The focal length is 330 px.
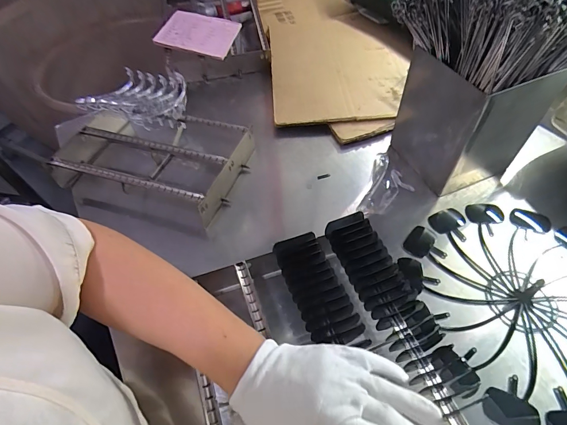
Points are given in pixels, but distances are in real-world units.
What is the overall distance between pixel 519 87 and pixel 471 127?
0.070 meters

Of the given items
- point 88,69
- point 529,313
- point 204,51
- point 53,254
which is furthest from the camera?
point 88,69

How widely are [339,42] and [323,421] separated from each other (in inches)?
35.18

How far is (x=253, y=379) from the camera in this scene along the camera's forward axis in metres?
0.277

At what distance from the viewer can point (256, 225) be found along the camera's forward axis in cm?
61.2

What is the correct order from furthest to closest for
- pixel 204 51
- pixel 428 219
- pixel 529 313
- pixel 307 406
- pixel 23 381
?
pixel 204 51, pixel 428 219, pixel 529 313, pixel 307 406, pixel 23 381

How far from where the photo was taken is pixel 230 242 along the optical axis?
0.622m

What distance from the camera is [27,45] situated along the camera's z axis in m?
1.278

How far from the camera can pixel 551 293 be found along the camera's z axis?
0.467 meters

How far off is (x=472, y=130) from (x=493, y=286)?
0.224m

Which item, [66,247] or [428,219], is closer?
[66,247]

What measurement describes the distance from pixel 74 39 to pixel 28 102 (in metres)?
0.294

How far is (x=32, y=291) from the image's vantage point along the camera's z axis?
10.84 inches

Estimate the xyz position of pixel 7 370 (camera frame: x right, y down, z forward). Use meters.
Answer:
(-0.174, 0.099, 0.211)

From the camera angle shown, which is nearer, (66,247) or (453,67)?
(66,247)

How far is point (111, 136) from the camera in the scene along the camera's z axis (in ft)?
2.057

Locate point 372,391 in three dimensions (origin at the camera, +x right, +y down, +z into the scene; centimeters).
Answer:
(7.1, 14.3, 26.6)

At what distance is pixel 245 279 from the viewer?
436 mm

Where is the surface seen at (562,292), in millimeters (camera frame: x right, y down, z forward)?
(390, 111, 468)

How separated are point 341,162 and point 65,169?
20.18 inches

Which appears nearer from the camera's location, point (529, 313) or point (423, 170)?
point (529, 313)

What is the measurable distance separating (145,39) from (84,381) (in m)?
1.261

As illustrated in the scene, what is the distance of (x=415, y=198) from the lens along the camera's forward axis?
603 millimetres
